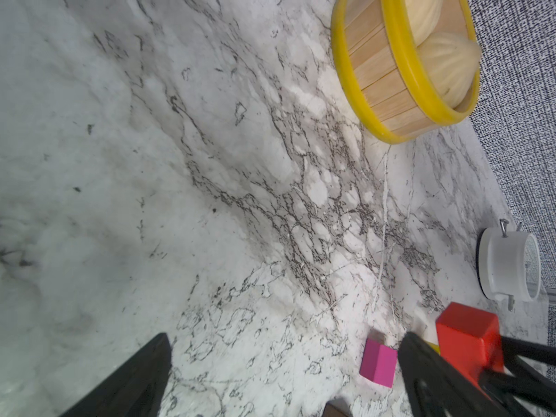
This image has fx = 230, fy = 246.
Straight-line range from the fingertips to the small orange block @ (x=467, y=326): 6 inches.
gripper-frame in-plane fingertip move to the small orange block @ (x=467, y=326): 5 inches to the right, 2 inches down.
